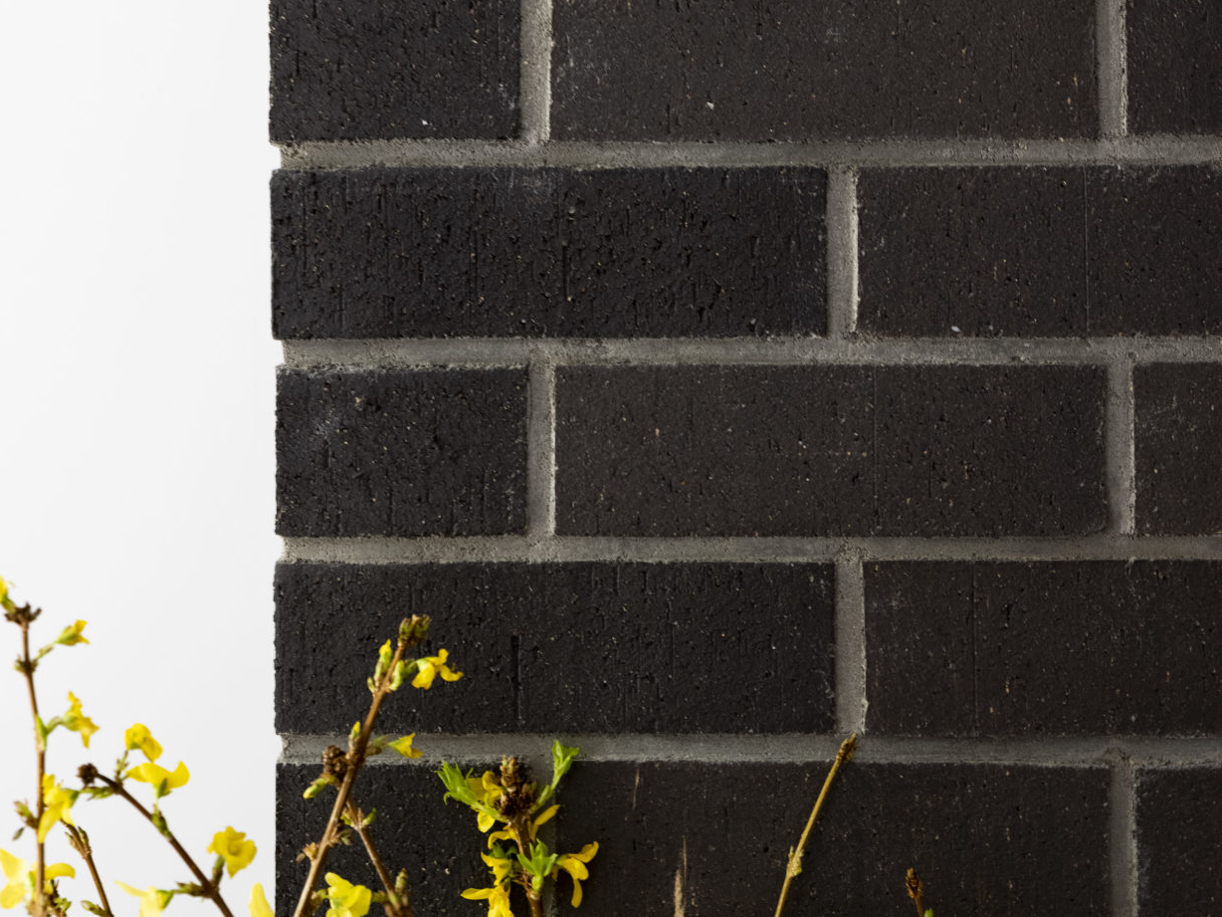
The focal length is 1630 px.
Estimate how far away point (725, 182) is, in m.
0.578
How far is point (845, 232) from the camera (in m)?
0.581
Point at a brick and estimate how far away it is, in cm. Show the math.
Location: (550, 255)
Opposite edges: (279, 255), (823, 250)
Size in the image = sqrt((823 - 279)**2 + (255 - 250)**2) = 544 px
Real size ~ 19.4 cm
Distance from the camera = focal length * real size / size in the image = 1630 * 19.4 / 544 = 58.1 cm
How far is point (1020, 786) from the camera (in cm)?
57.7
